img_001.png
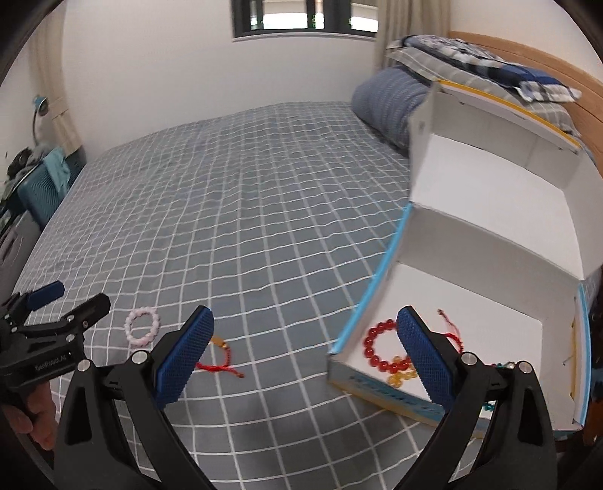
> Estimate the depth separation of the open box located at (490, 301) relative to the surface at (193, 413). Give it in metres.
0.090 m, approximately.
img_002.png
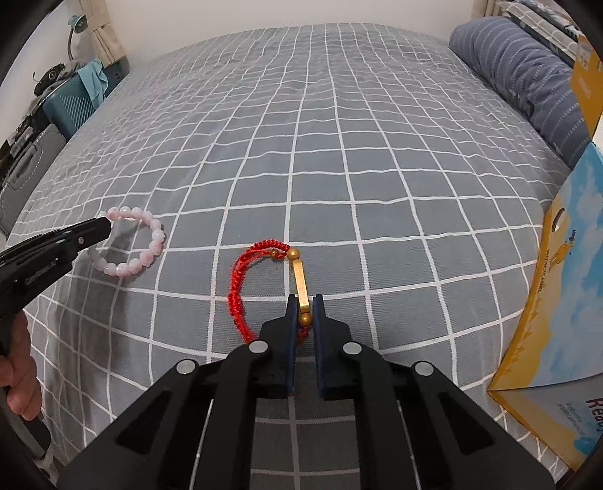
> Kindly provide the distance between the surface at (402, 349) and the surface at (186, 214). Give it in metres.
About 0.191 m, straight-line.
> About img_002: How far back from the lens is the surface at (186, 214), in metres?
I'd say 0.178 m.
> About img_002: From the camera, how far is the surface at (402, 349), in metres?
Around 0.117 m.
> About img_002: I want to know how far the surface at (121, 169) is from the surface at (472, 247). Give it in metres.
About 0.423 m apart.
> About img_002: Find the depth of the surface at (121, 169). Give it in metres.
Estimated at 0.241 m.
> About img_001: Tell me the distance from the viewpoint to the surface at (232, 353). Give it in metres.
It's roughly 0.259 m from the lens.
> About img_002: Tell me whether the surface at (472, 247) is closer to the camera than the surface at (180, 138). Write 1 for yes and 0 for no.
1
